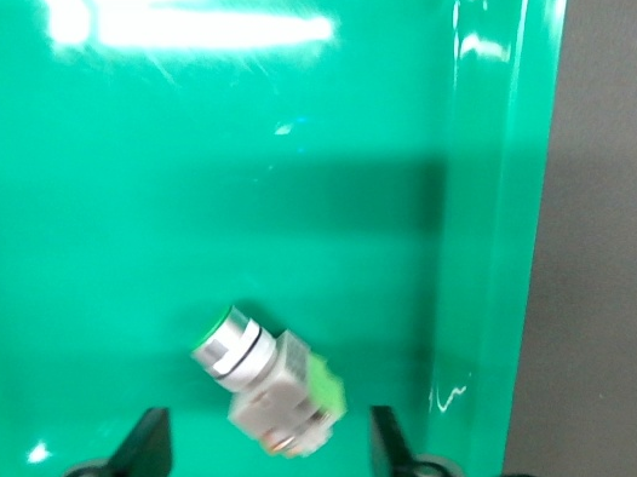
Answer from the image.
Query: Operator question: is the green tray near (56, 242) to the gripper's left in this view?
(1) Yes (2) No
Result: (1)
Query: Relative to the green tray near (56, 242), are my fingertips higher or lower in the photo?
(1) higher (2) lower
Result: (2)
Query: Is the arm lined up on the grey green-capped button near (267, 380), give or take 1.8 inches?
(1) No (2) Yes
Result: (2)
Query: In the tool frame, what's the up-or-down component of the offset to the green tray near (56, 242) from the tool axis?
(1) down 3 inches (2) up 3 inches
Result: (2)
